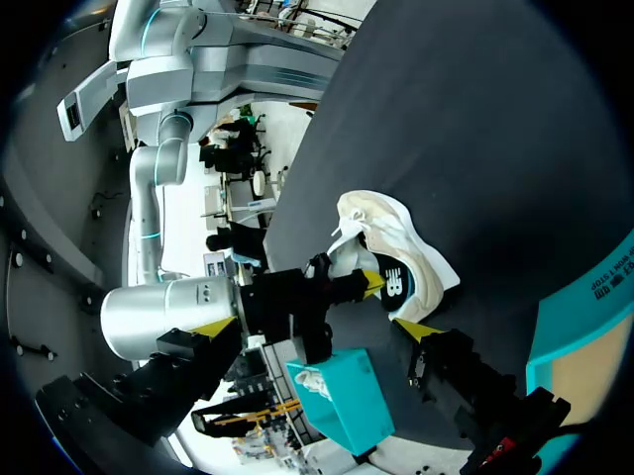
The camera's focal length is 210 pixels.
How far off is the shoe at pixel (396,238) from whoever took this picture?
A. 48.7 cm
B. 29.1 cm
B. 29.1 cm
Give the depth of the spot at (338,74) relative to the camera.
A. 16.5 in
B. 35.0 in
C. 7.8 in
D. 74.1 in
A. 16.5 in
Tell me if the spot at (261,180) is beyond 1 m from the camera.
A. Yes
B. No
A. Yes
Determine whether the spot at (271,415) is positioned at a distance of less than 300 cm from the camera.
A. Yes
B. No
A. Yes
